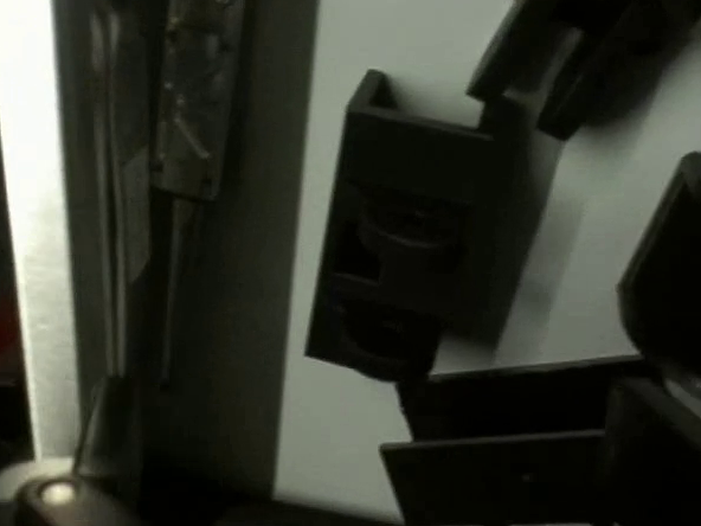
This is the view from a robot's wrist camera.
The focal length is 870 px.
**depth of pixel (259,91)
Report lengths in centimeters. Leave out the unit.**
25

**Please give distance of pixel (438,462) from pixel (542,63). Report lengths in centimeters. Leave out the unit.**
11

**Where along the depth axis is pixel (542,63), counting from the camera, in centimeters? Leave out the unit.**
23

